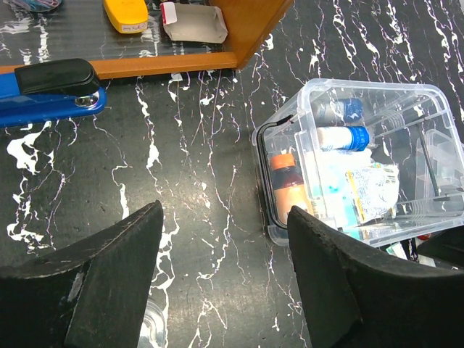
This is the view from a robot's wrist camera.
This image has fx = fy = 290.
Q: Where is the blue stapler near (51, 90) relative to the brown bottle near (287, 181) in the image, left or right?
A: left
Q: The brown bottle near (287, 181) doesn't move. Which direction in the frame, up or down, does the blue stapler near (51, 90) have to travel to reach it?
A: down
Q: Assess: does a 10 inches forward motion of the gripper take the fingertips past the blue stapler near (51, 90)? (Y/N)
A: Y
